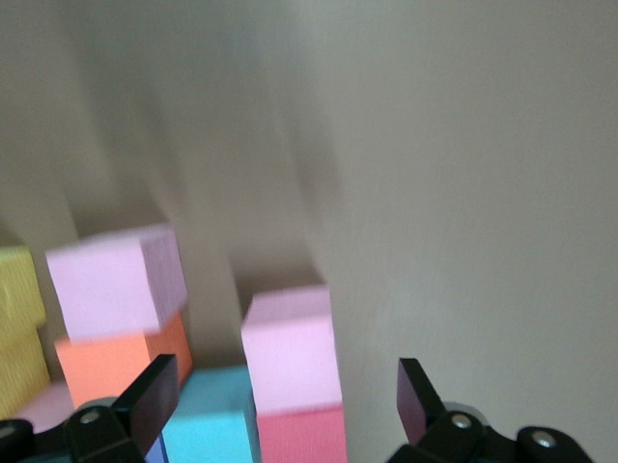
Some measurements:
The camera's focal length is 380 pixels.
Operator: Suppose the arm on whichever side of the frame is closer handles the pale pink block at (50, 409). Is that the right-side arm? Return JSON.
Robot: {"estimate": "no"}
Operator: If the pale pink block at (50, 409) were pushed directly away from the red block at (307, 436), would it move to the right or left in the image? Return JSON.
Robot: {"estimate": "left"}
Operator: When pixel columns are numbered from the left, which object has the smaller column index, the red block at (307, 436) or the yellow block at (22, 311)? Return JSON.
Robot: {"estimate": "the yellow block"}
